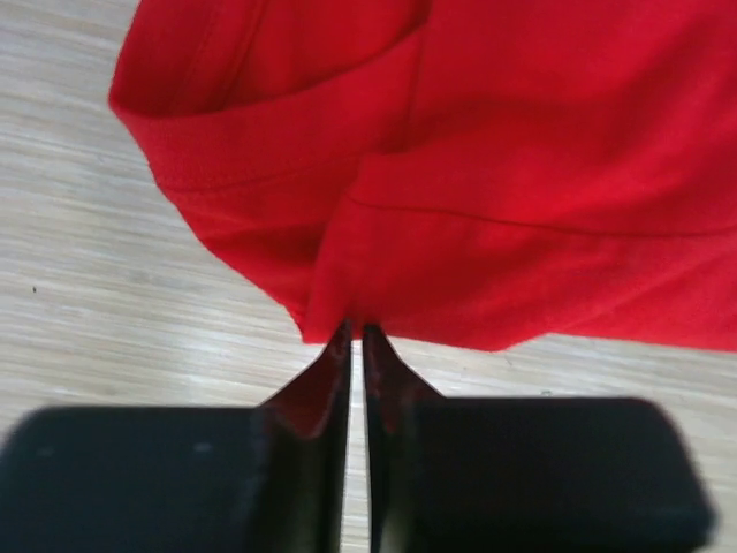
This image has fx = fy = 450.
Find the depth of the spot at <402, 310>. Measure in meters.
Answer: 0.142
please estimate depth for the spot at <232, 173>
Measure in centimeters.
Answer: 11.9
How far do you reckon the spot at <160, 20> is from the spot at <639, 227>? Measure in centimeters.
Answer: 13.6
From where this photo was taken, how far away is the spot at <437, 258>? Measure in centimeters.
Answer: 13.4
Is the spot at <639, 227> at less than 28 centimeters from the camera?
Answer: Yes
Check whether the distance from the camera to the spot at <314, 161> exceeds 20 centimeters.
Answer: No
